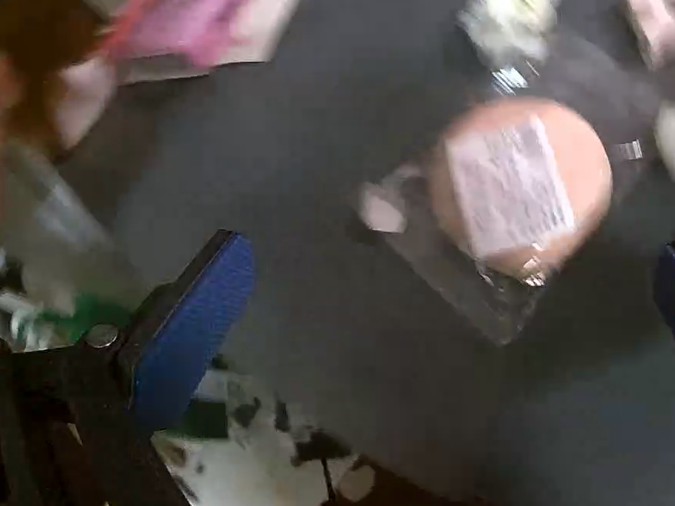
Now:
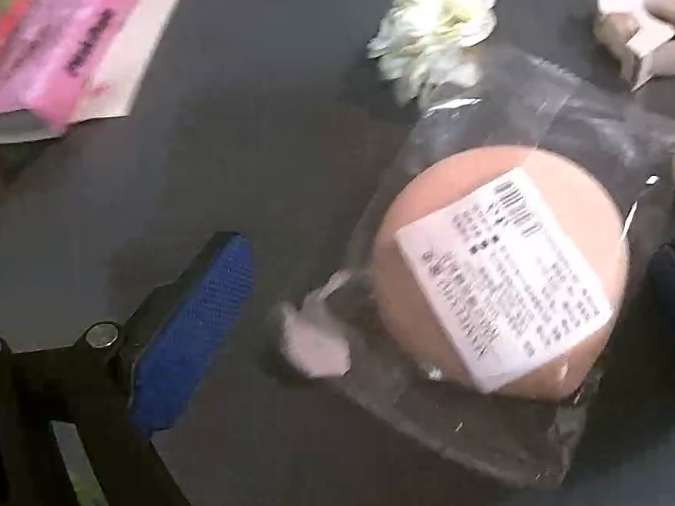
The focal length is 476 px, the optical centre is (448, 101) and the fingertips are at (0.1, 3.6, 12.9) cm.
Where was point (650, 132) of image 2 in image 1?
[641, 99]
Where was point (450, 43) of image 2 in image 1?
[521, 25]
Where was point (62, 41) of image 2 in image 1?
[206, 0]
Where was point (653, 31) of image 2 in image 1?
[661, 16]
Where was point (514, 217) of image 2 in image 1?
[527, 148]
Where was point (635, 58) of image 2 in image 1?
[645, 39]
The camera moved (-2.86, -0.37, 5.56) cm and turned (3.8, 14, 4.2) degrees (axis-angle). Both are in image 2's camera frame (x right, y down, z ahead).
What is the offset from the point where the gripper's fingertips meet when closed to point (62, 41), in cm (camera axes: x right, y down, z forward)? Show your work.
In image 1: (206, 0)
Lens distortion: too large to triangulate
Depth: about 18.8 cm
Right of the camera: about -20.3 cm
Down from the camera: about -3.2 cm
From the fingertips = (right, down, depth) - fingertips = (-20.3, -3.2, 18.8) - (0.1, 3.6, 12.9) = (-20.4, -6.8, 5.9) cm
Between the fingers? no
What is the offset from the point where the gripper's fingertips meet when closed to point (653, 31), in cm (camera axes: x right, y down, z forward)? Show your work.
In image 1: (661, 16)
Lens distortion: noticeable, but triangulation still works here
With the camera's turn undone = (661, 16) rotated by (-3.8, -14, -4.2) degrees = (527, 43)
Parallax in x = 527 - 653 = -126 px
Pixels from centre = 527 - 448 = 79 px
Depth = (focal length * move right - pixels from centre * move ahead) / parallax = (476 * (-2.86) - 79 * 5.56) / (-126) = (-1361.36 - 439.24) / (-126) = -1800.6 / (-126) = 14.3 cm
Right of the camera: about 6.7 cm
Down from the camera: about -2.3 cm
From the fingertips = (right, down, depth) - fingertips = (6.7, -2.3, 14.3) - (0.1, 3.6, 12.9) = (6.6, -5.9, 1.4) cm
Between the fingers? no
